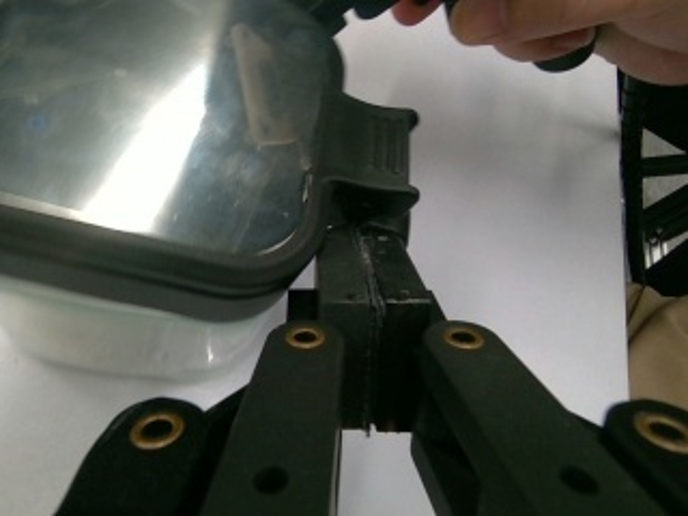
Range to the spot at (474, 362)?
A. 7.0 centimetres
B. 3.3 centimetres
A
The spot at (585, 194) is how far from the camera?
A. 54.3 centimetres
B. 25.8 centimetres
B
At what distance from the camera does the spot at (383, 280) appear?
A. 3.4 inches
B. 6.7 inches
A
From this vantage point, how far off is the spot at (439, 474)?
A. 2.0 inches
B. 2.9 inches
B
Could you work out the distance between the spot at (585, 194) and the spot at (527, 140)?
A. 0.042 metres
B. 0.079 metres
A
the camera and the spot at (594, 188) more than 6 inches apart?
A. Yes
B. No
A
